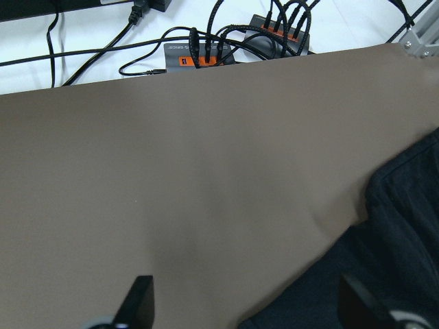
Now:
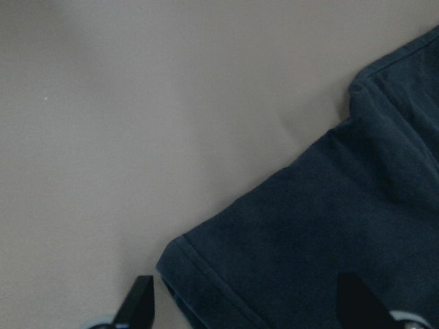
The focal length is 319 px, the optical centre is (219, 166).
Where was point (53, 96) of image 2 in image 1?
[129, 190]
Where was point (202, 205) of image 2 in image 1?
[261, 292]
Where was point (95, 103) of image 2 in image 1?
[164, 195]
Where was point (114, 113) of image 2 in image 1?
[181, 204]
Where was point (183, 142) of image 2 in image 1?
[241, 231]
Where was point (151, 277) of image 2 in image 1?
out of view
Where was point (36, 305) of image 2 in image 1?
out of view
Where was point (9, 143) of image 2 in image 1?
[97, 237]
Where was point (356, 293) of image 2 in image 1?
on the gripper
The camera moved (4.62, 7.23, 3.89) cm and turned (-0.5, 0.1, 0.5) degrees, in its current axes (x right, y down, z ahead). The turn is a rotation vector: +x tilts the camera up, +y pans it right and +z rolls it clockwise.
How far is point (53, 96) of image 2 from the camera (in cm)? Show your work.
In image 1: (129, 190)
Lens distortion: small
Corrected for the turn = (129, 190) rotated by (0.5, -0.1, -0.5) degrees = (129, 188)
Shift in y = 188 − 96 = 92 px
Pixels from centre = 188 − 166 = 22 px
Depth = (focal length × move down − pixels from centre × move ahead) ÷ shift = (319 × 7.23 − 22 × 3.89) ÷ 92 = (2306.37 − 85.58) ÷ 92 = 2220.79 ÷ 92 = 24.1 cm
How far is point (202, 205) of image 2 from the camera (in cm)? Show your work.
In image 1: (261, 292)
Lens distortion: small
Corrected for the turn = (261, 292) rotated by (0.5, -0.1, -0.5) degrees = (261, 288)
Shift in y = 288 − 205 = 83 px
Pixels from centre = 288 − 166 = 122 px
Depth = (focal length × move down − pixels from centre × move ahead) ÷ shift = (319 × 7.23 − 122 × 3.89) ÷ 83 = (2306.37 − 474.58) ÷ 83 = 1831.79 ÷ 83 = 22.1 cm
